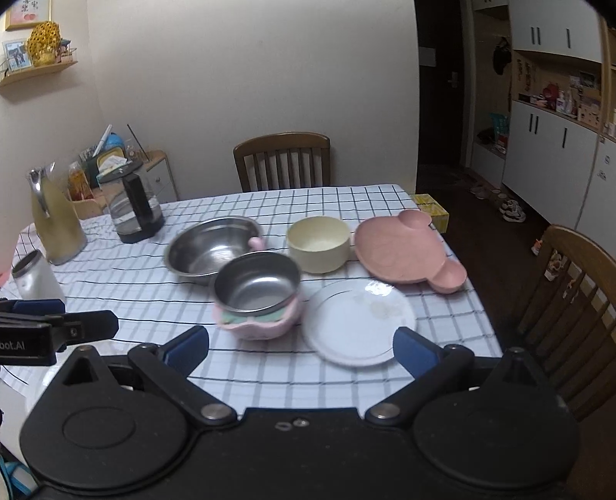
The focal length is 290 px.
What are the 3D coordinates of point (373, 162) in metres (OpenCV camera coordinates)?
(0.354, -0.498, 1.334)

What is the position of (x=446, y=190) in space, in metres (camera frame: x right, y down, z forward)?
(1.364, -0.681, 2.405)

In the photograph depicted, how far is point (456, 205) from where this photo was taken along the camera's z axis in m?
2.164

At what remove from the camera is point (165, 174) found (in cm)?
130.2

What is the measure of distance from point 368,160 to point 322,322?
1.145 m

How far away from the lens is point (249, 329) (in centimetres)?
32.8

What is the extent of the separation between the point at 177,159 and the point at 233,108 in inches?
15.82

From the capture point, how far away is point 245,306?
397 mm

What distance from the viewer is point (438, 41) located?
6.516ft

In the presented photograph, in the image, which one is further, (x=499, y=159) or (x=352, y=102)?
(x=499, y=159)

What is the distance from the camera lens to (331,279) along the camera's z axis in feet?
1.542

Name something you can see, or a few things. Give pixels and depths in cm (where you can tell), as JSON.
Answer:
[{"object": "yellow thermos", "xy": [56, 219]}, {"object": "steel cup", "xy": [35, 275]}, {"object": "pink bowl", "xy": [258, 292], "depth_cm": 41.4}, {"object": "white plate", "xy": [358, 319], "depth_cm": 39.1}]

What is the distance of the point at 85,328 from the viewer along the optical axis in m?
0.117

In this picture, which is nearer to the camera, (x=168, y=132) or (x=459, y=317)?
(x=459, y=317)

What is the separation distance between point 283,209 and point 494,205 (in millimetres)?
2269

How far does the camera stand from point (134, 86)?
1056 mm

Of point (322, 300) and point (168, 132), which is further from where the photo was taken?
point (168, 132)

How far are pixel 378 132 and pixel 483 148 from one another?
6.148 ft
